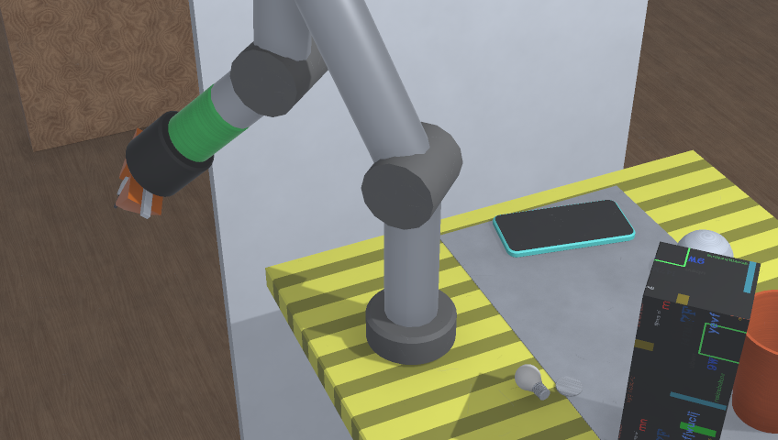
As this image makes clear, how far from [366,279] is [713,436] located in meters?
0.402

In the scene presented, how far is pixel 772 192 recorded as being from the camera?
2.491m

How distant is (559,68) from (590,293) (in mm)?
357

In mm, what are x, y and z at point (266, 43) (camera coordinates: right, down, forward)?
(-105, -151, 967)

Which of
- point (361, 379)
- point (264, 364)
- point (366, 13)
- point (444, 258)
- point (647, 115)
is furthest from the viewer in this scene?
point (647, 115)

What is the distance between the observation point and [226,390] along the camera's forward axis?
2.010 m

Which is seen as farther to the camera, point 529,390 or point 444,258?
point 444,258

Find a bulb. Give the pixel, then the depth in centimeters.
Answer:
[531,380], 102.2 centimeters

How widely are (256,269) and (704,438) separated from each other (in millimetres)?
627

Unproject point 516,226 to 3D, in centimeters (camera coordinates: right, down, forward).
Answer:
(13.7, 0.7, 122.1)

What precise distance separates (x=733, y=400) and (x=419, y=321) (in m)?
0.290

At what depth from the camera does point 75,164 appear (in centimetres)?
258.8

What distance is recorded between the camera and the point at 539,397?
101.4 cm

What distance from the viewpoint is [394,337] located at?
3.434 feet

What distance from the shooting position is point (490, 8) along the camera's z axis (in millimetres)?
1295

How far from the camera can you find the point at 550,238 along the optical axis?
3.952ft

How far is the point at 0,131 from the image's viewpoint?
270.1cm

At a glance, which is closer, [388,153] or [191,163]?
[388,153]
